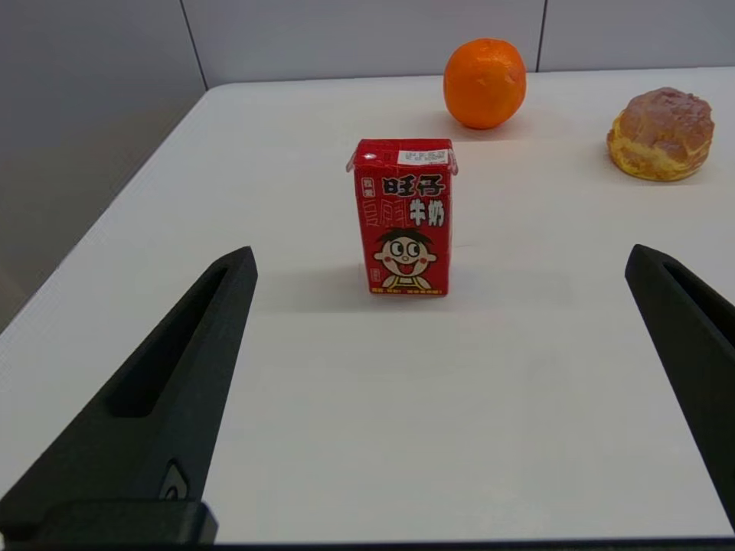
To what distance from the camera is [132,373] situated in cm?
8.4

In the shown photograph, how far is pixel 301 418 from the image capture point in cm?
23.8

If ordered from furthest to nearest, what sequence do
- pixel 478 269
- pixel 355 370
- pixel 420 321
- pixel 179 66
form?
1. pixel 179 66
2. pixel 478 269
3. pixel 420 321
4. pixel 355 370

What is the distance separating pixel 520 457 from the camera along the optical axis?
0.688 feet

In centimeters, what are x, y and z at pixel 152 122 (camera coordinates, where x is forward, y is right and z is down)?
(66.3, -27.5, -19.7)

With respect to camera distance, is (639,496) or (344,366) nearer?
(639,496)

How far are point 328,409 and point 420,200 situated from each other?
11.4 centimetres

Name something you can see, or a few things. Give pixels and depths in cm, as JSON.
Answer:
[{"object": "red milk carton", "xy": [404, 216], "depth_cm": 26.1}]

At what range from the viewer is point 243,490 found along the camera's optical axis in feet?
0.701

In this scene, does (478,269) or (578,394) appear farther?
(478,269)

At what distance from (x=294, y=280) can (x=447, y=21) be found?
1.295ft

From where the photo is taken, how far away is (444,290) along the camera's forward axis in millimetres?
288

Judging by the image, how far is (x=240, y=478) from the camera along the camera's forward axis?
0.218 meters

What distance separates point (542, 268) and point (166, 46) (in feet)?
1.718

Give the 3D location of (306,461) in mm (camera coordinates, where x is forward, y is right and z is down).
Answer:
(221, -27, 83)

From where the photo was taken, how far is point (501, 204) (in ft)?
1.194

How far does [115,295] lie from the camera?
32.4cm

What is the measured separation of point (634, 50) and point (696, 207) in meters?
0.305
